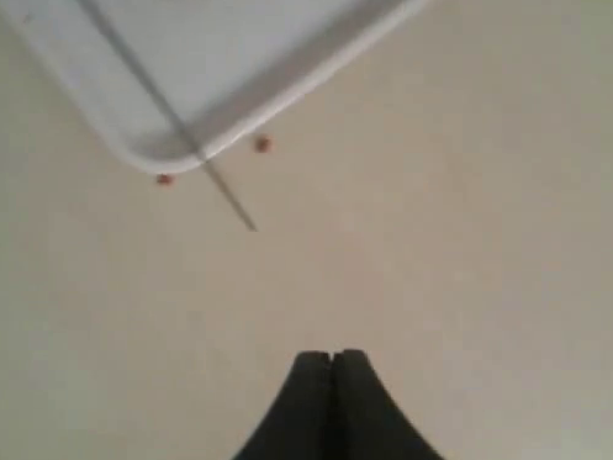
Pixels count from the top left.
**Turned upside down by a half turn, would the image show the metal skewer at (x=158, y=100) in its right half?**
Yes.

**Does the metal skewer at (x=158, y=100) fall inside the left half of the frame?**
Yes.

